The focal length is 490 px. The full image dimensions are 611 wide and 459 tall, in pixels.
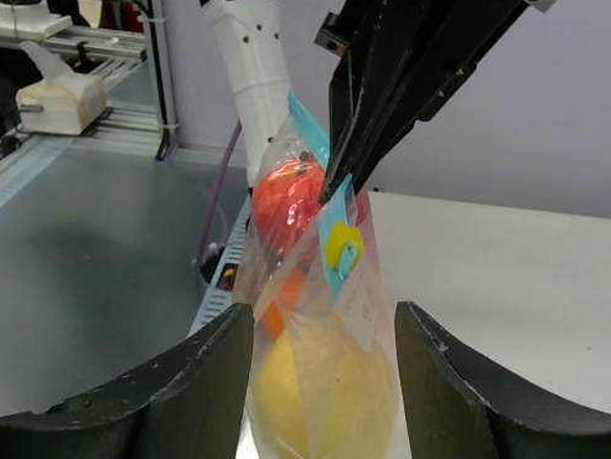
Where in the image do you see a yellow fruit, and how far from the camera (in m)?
(322, 400), 0.214 m

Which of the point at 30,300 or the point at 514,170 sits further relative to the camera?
the point at 514,170

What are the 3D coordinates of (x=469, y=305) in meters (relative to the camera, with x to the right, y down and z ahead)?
(0.208, 0.097, 0.603)

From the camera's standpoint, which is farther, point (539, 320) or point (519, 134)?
point (519, 134)

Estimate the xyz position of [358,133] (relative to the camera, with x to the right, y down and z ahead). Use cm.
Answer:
(2.4, -4.4, 22.2)

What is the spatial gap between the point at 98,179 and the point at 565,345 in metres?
0.72

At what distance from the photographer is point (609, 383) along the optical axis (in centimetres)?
51.2

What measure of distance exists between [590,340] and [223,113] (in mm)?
653

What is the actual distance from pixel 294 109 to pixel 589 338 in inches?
19.06

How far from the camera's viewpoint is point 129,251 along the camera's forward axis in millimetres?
661

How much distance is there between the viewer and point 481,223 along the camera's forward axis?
0.75 metres

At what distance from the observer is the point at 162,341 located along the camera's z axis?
540mm

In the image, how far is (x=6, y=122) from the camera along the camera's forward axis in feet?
4.21

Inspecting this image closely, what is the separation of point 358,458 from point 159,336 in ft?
1.24

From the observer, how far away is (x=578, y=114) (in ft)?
2.49

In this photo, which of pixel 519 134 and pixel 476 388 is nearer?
pixel 476 388

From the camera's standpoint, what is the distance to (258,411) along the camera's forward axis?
0.734ft

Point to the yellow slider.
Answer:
(342, 248)

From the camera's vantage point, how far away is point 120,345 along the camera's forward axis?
53.3cm
